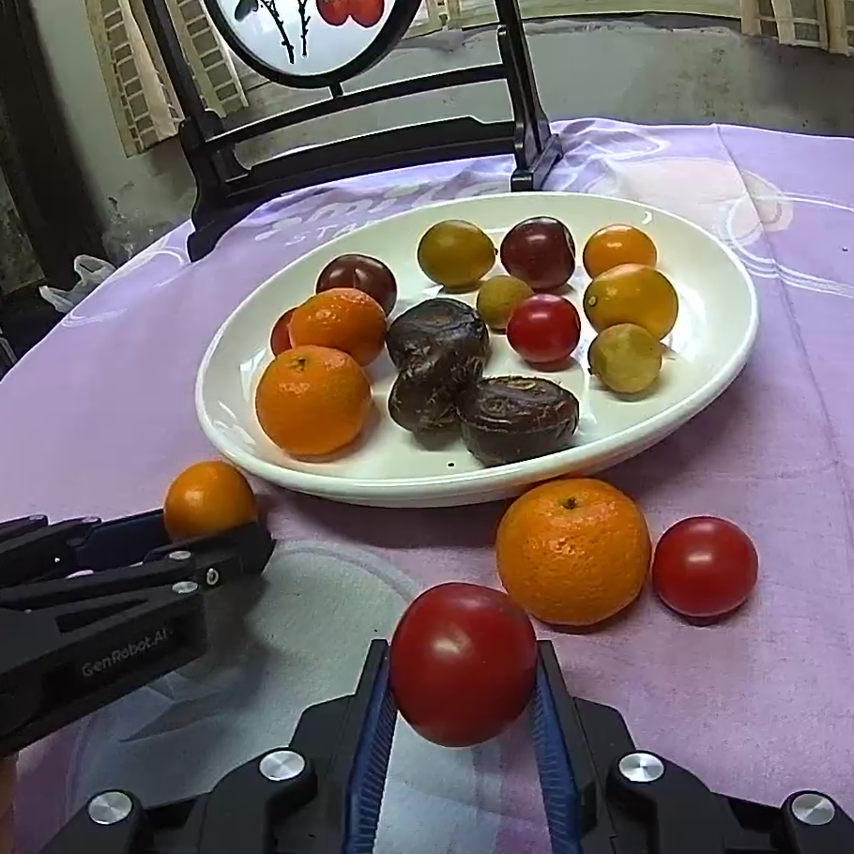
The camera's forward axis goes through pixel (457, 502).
> Give the position of the larger dimpled tangerine in the camera frame (x right, y down, z forward), in inches.
(1.1, 0.4, 5.8)
